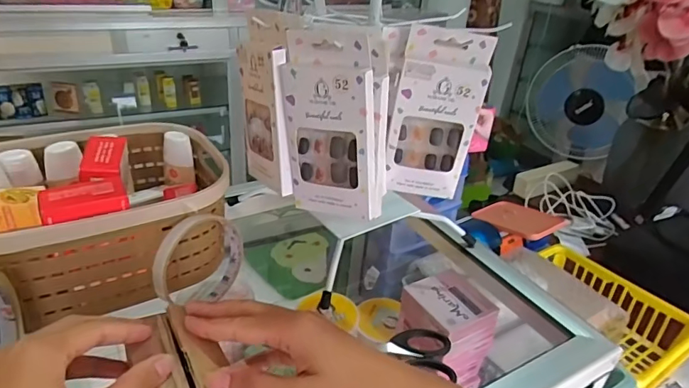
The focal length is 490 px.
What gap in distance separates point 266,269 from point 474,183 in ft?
4.205

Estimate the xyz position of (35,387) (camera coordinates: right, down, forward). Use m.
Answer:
(-0.146, 0.092, 0.231)

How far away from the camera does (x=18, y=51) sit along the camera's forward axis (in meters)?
1.513

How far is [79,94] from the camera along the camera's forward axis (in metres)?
1.588

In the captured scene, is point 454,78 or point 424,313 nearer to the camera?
point 454,78

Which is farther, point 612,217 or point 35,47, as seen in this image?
point 35,47

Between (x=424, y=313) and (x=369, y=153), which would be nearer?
(x=369, y=153)

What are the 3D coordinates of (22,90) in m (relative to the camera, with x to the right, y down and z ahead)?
(-0.996, -0.320, 1.510)

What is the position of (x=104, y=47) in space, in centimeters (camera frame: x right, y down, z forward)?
(-74.0, -45.0, 150.4)

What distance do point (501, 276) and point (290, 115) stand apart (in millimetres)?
268

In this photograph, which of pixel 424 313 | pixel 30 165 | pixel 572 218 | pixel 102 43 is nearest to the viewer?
pixel 30 165

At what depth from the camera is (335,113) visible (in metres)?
0.359

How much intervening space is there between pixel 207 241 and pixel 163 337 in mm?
120

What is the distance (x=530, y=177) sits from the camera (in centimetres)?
115.4

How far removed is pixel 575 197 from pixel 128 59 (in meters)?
1.355

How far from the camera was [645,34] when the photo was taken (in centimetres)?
95.3

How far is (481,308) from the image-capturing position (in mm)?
515

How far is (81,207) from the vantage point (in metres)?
0.351

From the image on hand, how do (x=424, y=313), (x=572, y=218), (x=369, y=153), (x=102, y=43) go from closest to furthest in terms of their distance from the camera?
(x=369, y=153)
(x=424, y=313)
(x=572, y=218)
(x=102, y=43)

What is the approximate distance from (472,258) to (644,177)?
78.3 cm

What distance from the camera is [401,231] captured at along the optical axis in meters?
0.686

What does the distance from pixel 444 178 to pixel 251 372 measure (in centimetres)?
23.1

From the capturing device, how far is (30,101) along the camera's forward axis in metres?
1.529
